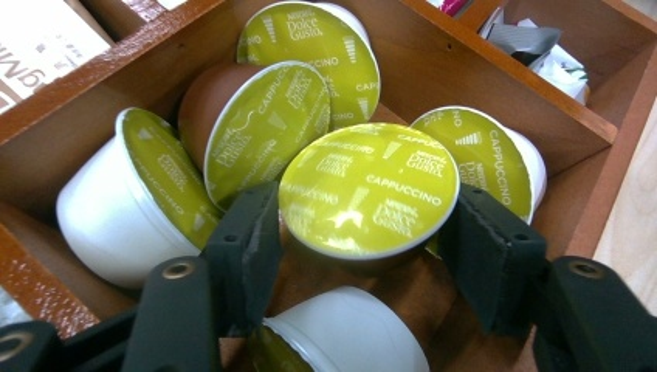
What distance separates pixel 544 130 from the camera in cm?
11.2

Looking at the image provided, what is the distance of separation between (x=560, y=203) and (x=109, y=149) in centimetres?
13.0

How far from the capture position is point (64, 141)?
0.085 metres

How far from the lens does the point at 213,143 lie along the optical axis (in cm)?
8.6

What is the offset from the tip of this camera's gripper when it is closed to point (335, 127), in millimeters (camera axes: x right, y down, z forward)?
(-7, -29, 16)

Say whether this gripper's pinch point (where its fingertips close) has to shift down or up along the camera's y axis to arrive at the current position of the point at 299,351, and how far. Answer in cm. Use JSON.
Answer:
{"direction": "down", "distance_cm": 2.8}

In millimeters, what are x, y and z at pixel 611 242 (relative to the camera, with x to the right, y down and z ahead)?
(126, 25, 147)

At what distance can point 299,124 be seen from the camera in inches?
4.16

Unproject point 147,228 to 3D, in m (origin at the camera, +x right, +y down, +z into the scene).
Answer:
(-0.042, 0.010, 0.078)

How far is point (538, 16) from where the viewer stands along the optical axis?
0.144m

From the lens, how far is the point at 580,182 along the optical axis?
0.337 feet

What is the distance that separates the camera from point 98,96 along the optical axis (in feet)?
0.280

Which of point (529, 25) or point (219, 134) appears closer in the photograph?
point (219, 134)

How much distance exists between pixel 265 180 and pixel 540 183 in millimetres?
86

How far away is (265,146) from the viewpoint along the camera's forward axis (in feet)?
0.331

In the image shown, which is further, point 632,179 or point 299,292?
point 632,179

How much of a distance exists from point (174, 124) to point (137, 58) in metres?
0.028

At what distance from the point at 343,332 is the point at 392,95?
0.101 meters

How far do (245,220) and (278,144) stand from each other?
3.3 centimetres

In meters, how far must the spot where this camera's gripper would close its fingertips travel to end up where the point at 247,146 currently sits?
0.041

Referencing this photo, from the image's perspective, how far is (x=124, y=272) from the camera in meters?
0.082

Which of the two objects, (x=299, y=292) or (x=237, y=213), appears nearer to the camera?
(x=237, y=213)

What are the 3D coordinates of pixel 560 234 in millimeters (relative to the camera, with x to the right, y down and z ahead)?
(65, 14, 92)

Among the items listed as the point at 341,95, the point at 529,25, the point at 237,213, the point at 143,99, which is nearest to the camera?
the point at 237,213

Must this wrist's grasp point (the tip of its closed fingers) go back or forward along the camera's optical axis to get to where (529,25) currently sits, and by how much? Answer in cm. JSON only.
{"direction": "forward", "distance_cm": 3.3}

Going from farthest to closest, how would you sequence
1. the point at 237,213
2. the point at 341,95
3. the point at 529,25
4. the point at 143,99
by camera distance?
the point at 529,25 → the point at 341,95 → the point at 143,99 → the point at 237,213

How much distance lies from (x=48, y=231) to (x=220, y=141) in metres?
0.051
